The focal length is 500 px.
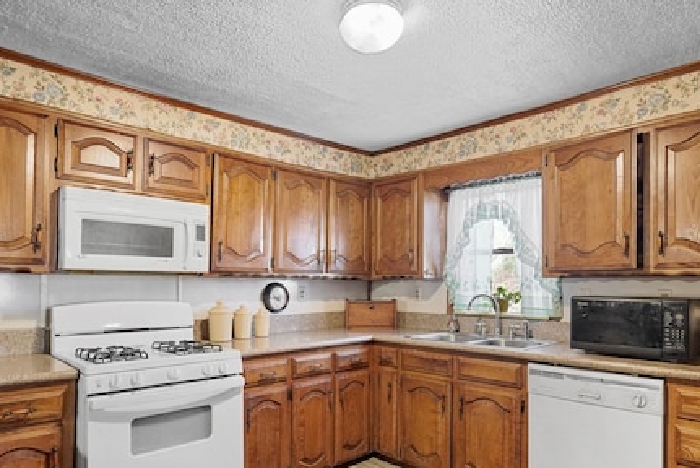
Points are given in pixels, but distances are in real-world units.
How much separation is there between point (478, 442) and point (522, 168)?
174 cm

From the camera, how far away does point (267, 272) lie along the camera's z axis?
10.9 feet

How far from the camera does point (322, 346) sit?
314cm

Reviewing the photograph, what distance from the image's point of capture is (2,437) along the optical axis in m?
1.90

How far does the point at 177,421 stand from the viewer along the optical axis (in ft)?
7.61

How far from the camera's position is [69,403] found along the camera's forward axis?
82.0 inches

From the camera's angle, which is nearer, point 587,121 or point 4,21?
point 4,21

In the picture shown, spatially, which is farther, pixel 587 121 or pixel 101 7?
pixel 587 121

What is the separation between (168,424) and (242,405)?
1.39 ft

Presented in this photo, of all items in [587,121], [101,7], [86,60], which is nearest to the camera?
[101,7]

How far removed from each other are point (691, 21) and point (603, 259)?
1177mm

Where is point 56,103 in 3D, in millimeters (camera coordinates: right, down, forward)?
(-1513, -664, 2566)

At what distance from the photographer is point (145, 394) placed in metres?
2.19

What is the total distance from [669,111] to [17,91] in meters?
3.29

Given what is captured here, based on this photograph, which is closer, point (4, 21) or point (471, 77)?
point (4, 21)

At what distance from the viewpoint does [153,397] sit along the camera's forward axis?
2209 mm

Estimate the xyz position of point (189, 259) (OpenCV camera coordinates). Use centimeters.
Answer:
(-94, 15, 285)

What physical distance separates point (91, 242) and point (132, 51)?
0.96m

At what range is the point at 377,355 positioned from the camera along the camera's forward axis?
3477mm

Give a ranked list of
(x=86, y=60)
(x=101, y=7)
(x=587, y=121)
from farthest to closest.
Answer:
(x=587, y=121) → (x=86, y=60) → (x=101, y=7)

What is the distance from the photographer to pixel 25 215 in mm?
2373

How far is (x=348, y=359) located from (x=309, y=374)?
1.17 ft

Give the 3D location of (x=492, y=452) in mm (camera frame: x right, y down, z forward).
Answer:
(829, 1276, 2817)
